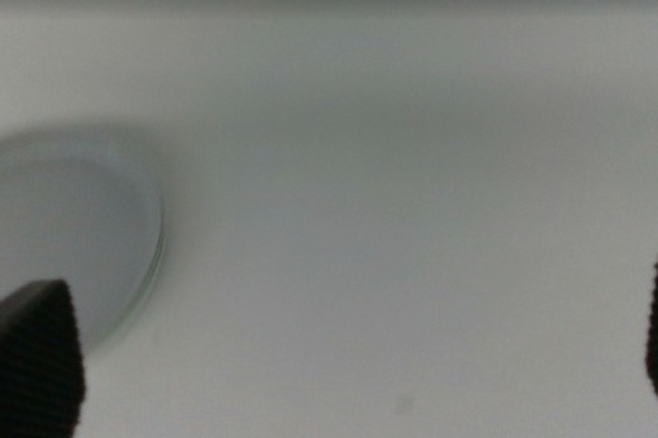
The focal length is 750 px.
### In this image, how far are the gripper's fingertips from the bowl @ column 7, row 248 (mm)? Roughly is fine. Tell me briefly.
Around 441 millimeters, I'd say.

